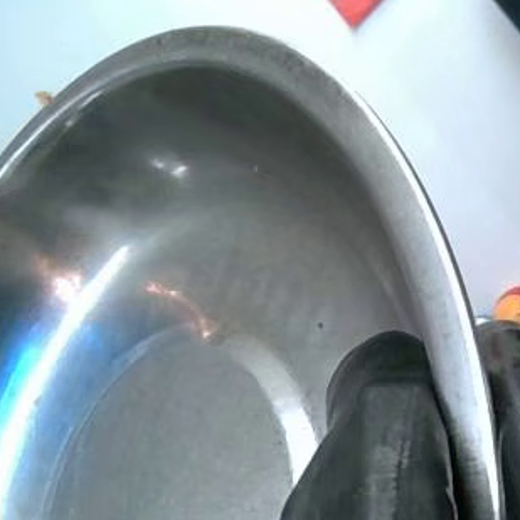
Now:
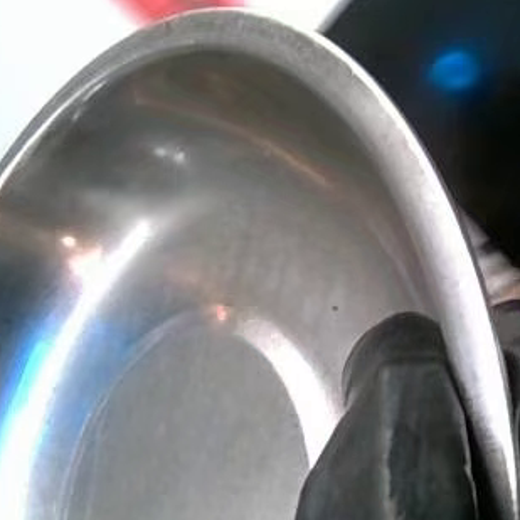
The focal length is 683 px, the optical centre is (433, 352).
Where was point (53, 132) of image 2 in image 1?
moved
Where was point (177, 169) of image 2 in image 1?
moved
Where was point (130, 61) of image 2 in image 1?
moved
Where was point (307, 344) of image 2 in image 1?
moved
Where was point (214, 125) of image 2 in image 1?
moved
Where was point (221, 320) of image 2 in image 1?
moved
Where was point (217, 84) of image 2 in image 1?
moved
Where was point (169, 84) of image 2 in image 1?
moved
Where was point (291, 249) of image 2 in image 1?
moved
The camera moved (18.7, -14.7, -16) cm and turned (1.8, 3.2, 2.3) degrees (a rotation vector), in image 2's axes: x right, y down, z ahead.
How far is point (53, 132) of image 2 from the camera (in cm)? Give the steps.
Match in image 1: it moved, so can't triangulate
Depth ≈ 15.5 cm
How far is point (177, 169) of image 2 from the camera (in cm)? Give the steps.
Match in image 1: it moved, so can't triangulate
Depth ≈ 15.4 cm
